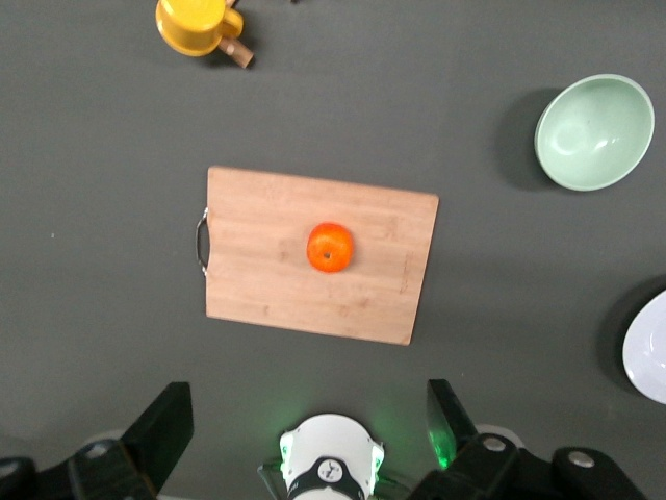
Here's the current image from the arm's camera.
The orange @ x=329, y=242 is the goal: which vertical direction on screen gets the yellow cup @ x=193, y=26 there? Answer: down
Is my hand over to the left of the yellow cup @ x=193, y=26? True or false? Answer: false
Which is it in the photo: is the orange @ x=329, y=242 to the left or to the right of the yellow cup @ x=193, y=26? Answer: right
